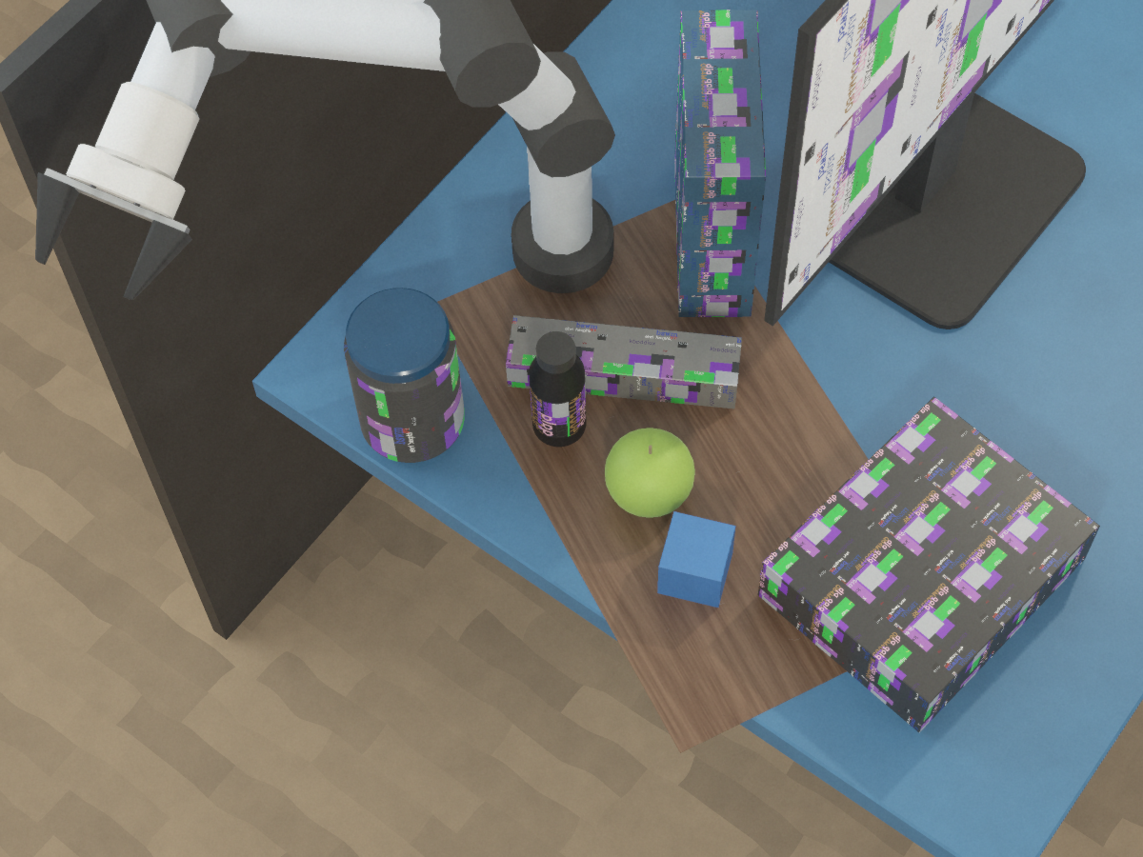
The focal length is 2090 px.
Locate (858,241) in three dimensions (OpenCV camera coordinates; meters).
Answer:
(0.241, -0.157, 1.748)

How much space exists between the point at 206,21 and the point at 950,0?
530mm

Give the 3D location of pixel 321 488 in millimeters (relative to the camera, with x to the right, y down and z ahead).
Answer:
(-291, 70, 2430)

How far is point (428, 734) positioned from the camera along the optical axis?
2.374 m

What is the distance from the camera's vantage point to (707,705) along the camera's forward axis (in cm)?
156.0

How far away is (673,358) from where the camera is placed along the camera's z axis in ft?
5.454

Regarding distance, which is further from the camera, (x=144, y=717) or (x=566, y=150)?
(x=144, y=717)

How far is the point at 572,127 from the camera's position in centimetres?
155.3

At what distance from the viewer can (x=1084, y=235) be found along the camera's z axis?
5.769 feet

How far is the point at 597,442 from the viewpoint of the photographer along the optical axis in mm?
1670

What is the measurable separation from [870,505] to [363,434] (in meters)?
0.406

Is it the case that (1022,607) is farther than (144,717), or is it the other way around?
(144,717)

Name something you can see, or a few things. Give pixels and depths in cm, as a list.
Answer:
- monitor (874, 129): 147.9 cm

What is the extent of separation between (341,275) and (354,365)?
622 mm

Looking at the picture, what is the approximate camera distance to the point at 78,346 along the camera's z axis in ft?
8.647

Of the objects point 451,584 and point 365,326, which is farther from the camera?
point 451,584

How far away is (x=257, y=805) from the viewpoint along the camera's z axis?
2.338 metres

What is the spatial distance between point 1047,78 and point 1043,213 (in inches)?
6.04
